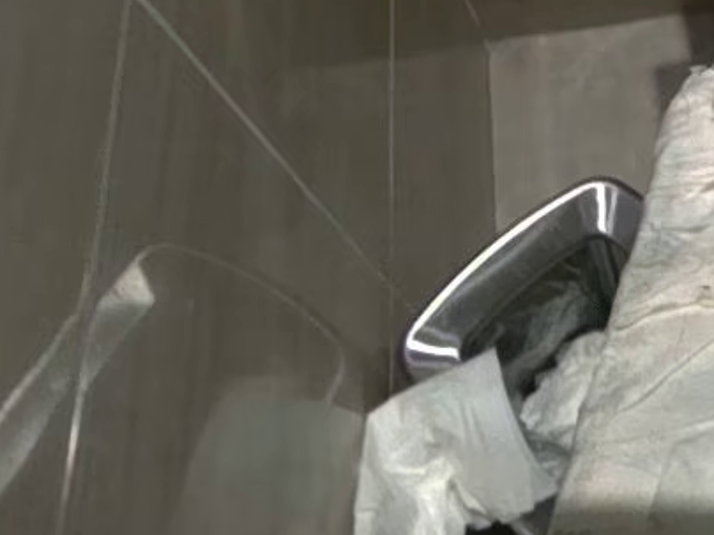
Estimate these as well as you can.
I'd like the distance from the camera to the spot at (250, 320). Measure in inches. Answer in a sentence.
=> Looking through the camera, the spot at (250, 320) is about 20.2 inches away.
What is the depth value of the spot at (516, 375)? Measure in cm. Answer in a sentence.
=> The distance between the lens and the spot at (516, 375) is 78.2 centimetres.
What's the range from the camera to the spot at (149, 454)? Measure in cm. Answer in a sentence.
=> Along the camera's viewing axis, the spot at (149, 454) is 42.3 centimetres out.
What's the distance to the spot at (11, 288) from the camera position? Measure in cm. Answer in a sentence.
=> From the viewpoint of this photo, the spot at (11, 288) is 36.1 centimetres away.
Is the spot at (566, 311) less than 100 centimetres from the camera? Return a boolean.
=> True
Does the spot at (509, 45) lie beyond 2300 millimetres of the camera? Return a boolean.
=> False
